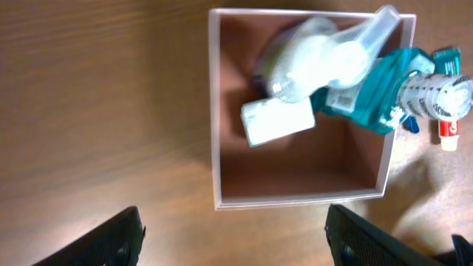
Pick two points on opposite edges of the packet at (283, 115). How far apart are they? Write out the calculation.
True size ≈ 8.7 cm
Edge pixels: (244, 126), (311, 108)
Apparent size = √((311 - 244)² + (126 - 108)²) = 69 px
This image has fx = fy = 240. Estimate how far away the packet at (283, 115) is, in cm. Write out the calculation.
Distance from the camera = focal length · true size / apparent size = 240 · 8.7 / 69 = 30.3 cm
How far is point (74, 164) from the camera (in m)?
0.309
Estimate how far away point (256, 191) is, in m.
0.281
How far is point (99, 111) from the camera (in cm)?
29.6
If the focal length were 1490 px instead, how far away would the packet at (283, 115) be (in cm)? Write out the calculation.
Distance from the camera = focal length · true size / apparent size = 1490 · 8.7 / 69 = 187.9 cm
